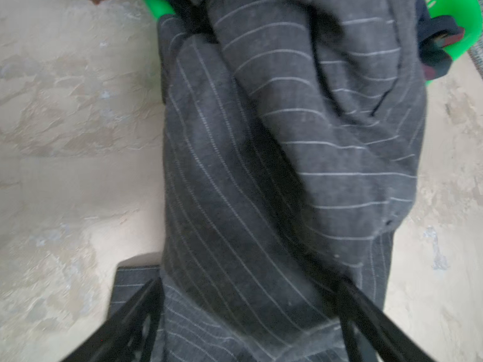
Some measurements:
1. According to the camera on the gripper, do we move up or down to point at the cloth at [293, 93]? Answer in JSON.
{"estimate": "up"}
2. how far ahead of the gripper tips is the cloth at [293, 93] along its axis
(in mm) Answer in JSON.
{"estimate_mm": 24}
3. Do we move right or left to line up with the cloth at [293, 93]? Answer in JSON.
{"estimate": "right"}
